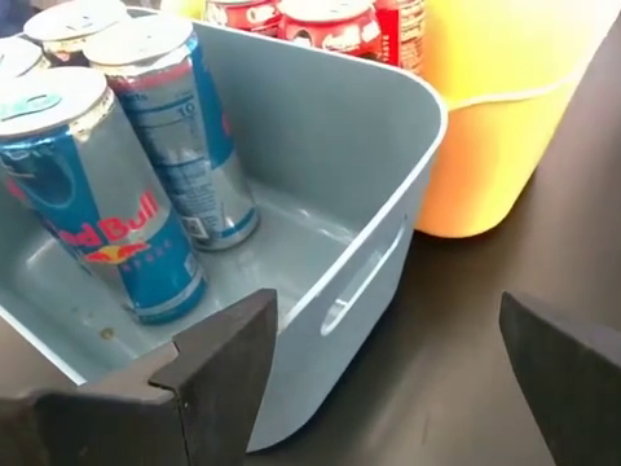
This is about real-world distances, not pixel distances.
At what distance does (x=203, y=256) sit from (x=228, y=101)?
10.8 cm

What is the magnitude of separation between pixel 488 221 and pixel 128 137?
0.214m

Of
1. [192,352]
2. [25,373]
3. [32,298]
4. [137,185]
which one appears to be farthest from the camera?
[32,298]

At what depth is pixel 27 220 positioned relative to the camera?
31.6 cm

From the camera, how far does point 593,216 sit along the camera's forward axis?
0.272 metres

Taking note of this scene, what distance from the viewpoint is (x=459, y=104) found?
0.628 ft

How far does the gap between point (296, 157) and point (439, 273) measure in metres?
0.123

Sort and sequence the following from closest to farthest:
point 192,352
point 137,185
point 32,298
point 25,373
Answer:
point 192,352 < point 137,185 < point 25,373 < point 32,298

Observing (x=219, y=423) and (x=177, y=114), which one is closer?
(x=219, y=423)

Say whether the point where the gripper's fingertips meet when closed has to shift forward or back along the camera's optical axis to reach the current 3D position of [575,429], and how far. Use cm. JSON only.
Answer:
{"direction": "back", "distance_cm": 3.7}

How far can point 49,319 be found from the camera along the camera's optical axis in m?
0.274

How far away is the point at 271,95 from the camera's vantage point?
269 mm

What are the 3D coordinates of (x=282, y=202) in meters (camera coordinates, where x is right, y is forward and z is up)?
(-0.020, 0.322, 0.023)

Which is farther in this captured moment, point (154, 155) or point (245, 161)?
point (245, 161)

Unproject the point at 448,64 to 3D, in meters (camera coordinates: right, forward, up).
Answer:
(0.119, 0.350, 0.145)

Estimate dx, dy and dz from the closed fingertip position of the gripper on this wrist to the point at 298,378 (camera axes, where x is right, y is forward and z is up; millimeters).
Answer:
(-25, 50, -35)

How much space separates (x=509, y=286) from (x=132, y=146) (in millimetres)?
222

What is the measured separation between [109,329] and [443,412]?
204 millimetres

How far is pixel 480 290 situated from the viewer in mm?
248

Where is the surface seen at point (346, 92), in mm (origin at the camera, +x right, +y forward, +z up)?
(20, 234, 78)

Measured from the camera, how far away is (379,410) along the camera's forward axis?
0.689 feet

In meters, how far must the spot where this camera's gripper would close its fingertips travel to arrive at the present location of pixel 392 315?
0.145

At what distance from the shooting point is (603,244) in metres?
0.257

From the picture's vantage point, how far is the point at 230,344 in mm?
78

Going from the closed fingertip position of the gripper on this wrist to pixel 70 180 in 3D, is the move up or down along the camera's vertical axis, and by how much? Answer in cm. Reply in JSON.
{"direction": "up", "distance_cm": 4.3}

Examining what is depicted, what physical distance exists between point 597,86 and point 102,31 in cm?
41.0

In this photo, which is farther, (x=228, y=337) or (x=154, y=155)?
(x=154, y=155)
